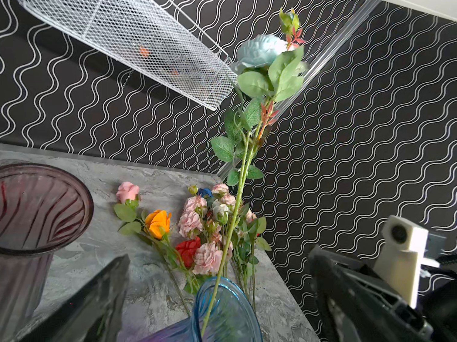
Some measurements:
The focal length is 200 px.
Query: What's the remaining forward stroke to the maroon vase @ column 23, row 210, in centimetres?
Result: 10.1 cm
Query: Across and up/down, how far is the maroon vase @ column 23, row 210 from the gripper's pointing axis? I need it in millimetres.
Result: 208 mm to the left and 60 mm down
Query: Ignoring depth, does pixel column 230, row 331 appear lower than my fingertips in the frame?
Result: yes
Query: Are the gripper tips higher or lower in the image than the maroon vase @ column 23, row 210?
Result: lower
